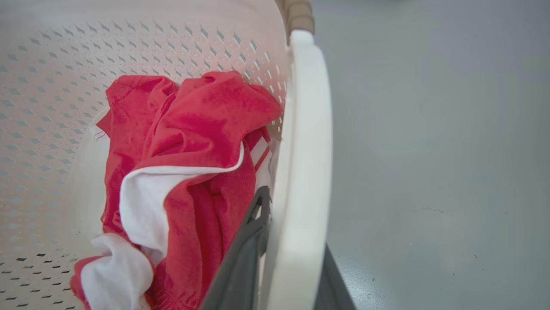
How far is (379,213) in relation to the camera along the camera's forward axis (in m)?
0.320

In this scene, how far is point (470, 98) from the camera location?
361 mm

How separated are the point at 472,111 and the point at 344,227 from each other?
1.002ft

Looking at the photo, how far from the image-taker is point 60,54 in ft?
0.582

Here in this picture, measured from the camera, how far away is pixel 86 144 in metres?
0.227

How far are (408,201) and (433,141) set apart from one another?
113 mm

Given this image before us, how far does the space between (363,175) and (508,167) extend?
0.256m

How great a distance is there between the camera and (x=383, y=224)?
0.318 meters

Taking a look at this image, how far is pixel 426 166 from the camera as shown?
1.097ft

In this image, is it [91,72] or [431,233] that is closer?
[91,72]

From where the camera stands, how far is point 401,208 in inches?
12.42

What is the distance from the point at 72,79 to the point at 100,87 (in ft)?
0.074

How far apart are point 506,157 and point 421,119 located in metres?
0.171

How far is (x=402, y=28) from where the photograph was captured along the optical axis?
29.2 cm

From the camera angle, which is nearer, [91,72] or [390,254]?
[91,72]

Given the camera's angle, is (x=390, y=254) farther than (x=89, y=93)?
Yes

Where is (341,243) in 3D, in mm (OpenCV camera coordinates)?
(107, 116, 336)

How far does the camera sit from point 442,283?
0.315 m

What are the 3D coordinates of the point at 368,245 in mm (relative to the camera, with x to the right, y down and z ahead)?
(144, 115, 322)

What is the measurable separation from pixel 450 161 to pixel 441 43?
0.698ft

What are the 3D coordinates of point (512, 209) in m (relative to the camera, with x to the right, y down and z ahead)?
(0.380, 0.061, 0.319)
